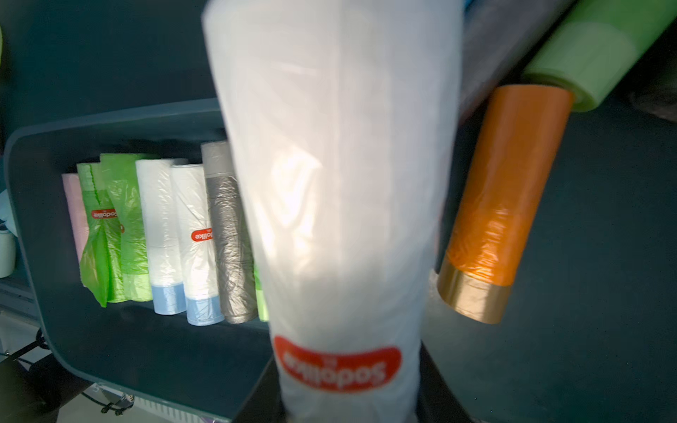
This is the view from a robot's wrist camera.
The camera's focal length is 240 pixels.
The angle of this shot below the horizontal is 71°.
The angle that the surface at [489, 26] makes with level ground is 4°.
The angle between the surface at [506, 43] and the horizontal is 21°.
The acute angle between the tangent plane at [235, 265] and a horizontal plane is 21°.
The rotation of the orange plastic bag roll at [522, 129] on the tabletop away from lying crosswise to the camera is 79°.
